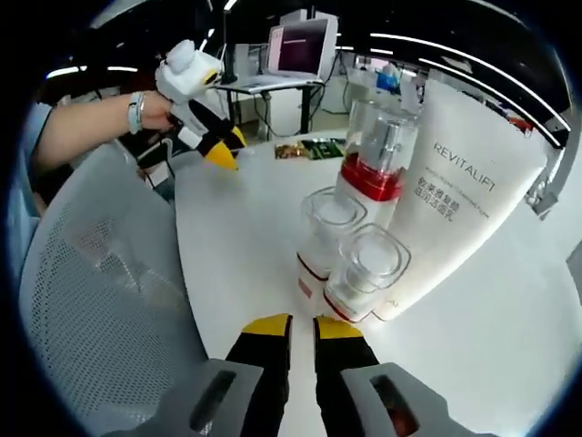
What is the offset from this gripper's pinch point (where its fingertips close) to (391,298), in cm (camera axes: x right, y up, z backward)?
(4.9, 0.8, 1.3)

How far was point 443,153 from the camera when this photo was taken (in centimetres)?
6.0

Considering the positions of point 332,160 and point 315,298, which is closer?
point 315,298

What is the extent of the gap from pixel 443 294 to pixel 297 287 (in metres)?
0.18

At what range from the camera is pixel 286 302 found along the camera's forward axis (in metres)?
0.18

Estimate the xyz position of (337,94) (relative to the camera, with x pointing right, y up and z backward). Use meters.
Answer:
(0.581, 2.260, -2.645)

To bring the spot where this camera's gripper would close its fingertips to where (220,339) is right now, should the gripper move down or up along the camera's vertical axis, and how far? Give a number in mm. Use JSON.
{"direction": "down", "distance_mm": 49}

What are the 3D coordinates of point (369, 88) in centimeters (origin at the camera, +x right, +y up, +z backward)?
(98.0, 206.1, -217.8)

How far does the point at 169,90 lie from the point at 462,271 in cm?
46.4

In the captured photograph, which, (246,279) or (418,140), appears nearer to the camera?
(418,140)

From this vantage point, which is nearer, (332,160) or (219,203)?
(219,203)

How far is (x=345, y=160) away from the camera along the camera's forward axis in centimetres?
11.3

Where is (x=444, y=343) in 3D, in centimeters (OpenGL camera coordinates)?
(15.4, -12.7, -13.9)

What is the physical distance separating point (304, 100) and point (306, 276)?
0.81m

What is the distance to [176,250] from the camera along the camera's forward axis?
217 millimetres

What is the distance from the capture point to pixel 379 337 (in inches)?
6.05

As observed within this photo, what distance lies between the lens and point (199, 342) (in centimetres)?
14.7

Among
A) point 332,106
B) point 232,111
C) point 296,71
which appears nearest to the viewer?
point 296,71

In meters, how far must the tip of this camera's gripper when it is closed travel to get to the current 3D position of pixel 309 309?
0.03

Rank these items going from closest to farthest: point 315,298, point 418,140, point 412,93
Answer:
point 418,140 → point 315,298 → point 412,93

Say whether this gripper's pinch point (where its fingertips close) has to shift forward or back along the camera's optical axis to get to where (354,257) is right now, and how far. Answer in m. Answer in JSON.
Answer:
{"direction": "back", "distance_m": 0.051}

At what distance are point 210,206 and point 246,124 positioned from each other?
97.81 inches

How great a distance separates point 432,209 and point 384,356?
14.6 centimetres

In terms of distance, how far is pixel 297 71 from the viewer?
51.7 cm

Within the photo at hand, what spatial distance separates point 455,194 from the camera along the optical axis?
62 mm

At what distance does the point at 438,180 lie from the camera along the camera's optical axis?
2.63 inches

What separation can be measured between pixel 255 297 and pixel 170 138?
4.254ft
